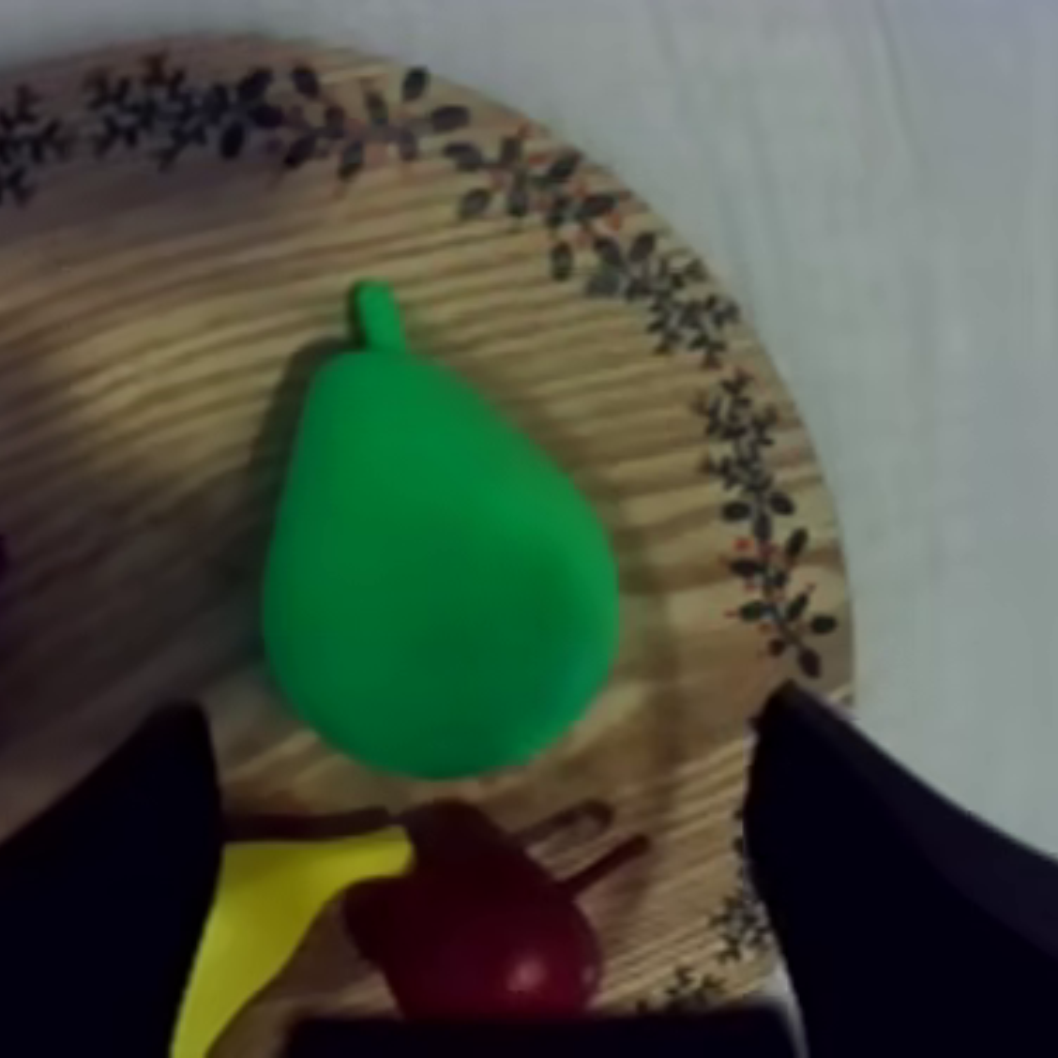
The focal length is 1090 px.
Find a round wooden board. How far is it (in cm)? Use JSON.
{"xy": [4, 324], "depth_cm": 21.2}
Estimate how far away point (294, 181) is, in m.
0.227
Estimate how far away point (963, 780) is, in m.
0.324
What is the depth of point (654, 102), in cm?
26.1
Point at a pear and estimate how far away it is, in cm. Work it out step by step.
Pixel: (443, 566)
Edges: (293, 449), (561, 729)
Apparent size = √((561 − 293)² + (729 − 449)²) = 388 px
True size ≈ 7.6 cm
Depth = focal length × true size ÷ apparent size = 1090 × 7.6 ÷ 388 = 21.4 cm
